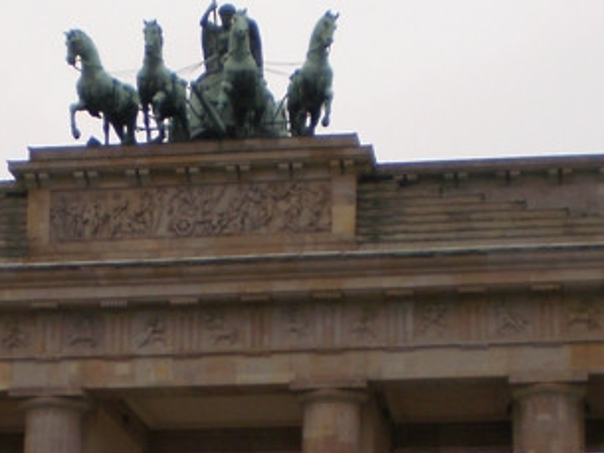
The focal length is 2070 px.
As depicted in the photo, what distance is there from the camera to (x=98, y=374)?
40034 mm

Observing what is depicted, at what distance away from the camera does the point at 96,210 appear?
4101cm

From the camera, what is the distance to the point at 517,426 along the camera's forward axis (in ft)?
128

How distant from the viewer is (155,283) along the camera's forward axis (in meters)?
39.6

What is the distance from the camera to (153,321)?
4009 centimetres

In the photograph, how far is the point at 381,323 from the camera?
39.5 metres

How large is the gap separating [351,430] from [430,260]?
357 centimetres

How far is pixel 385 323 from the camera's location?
3954 centimetres

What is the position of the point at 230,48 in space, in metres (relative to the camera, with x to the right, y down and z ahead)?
(-1.45, -3.61, 41.87)

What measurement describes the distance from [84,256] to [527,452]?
9447 mm

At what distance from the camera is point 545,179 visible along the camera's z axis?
40.3 meters

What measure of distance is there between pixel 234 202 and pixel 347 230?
234 centimetres

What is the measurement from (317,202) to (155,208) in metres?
3.22

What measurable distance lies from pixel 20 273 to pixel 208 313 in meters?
3.72

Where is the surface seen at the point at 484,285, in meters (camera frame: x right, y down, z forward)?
(3.42, 1.12, 38.90)

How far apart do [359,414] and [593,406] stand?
6.13 metres

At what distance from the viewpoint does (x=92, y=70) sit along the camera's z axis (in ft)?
138

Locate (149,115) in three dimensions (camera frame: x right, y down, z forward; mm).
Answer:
(-3136, -2280, 42419)
